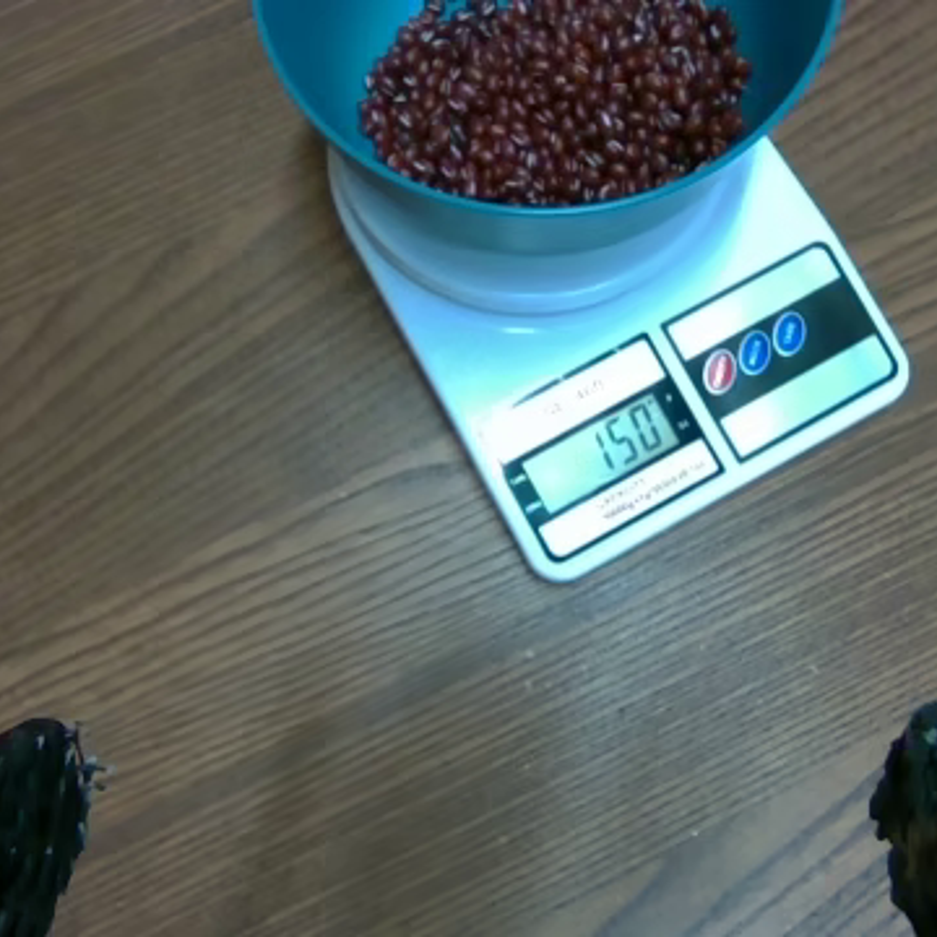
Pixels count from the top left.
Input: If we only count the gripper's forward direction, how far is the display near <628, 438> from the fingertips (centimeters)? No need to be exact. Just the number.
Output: 20
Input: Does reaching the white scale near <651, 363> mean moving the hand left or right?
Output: right
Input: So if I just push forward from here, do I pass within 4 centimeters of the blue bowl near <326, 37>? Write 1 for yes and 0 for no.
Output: 0
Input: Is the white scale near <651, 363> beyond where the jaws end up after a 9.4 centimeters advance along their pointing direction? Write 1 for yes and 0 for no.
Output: 1
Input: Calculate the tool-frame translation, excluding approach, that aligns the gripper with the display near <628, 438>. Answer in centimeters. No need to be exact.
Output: right 5; down 5
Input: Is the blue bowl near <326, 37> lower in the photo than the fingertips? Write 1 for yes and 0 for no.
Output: 0
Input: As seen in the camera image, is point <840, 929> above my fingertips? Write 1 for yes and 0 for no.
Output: 0
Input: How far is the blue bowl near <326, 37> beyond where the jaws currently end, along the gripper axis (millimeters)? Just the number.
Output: 230
